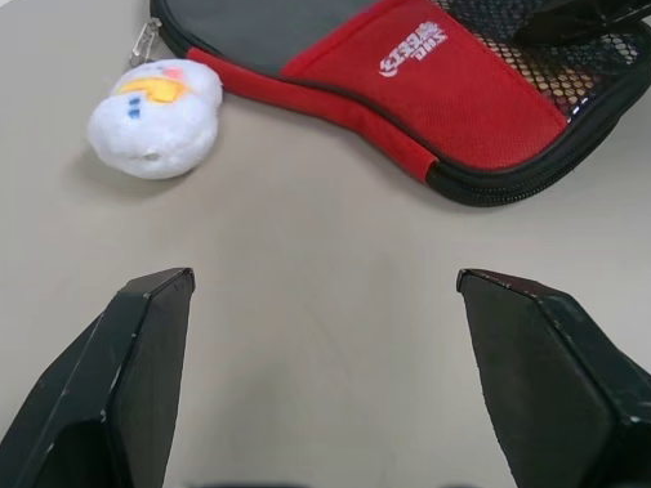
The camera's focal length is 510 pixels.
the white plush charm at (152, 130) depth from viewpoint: 20.6 cm
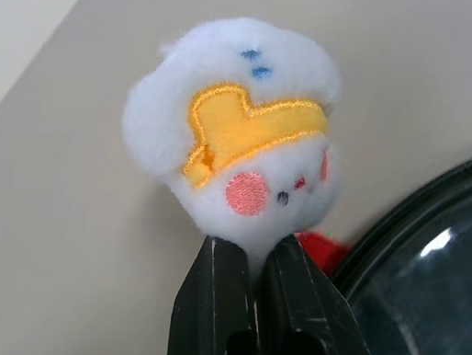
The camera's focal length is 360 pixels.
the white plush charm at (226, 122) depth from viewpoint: 8.3 cm
